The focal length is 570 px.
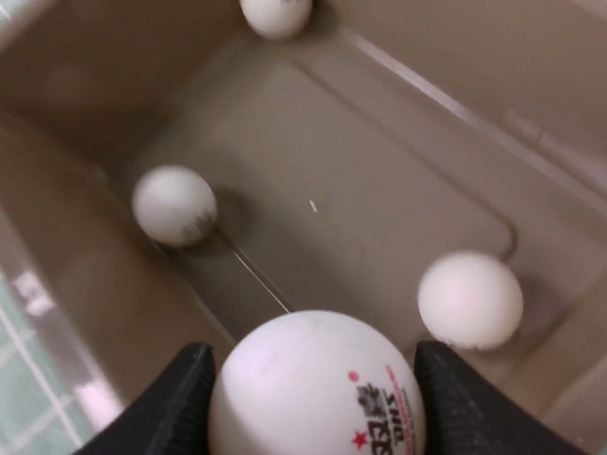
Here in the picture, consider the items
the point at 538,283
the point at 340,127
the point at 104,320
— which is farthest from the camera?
the point at 340,127

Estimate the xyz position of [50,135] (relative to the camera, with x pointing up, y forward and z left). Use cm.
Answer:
(5.1, 32.1, 14.1)

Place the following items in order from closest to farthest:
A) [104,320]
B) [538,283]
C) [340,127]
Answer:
1. [104,320]
2. [538,283]
3. [340,127]

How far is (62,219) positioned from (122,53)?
0.352ft

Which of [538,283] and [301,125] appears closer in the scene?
[538,283]

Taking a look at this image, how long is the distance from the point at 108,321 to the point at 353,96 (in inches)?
7.12

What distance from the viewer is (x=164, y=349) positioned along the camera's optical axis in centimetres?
23.3

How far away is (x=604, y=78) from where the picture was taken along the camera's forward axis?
8.62 inches

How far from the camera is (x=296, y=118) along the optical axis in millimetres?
326

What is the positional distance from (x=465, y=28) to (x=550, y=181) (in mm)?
81

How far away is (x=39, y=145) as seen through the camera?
31.5 centimetres

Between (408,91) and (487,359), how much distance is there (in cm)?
14.8

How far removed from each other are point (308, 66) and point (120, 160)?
0.13 metres

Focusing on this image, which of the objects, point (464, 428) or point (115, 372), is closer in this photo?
point (464, 428)

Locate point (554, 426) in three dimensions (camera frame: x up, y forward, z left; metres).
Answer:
(-0.053, 0.154, -0.067)

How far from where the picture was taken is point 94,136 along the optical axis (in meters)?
0.34

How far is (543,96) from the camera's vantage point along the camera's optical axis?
0.25m

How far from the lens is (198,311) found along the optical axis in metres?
0.29

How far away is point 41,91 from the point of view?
1.003 feet

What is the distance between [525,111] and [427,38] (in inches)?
2.38

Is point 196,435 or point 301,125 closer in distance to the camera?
point 196,435

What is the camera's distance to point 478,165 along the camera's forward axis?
28.7 centimetres

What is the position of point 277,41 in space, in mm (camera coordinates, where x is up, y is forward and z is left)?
(113, 352, 16)
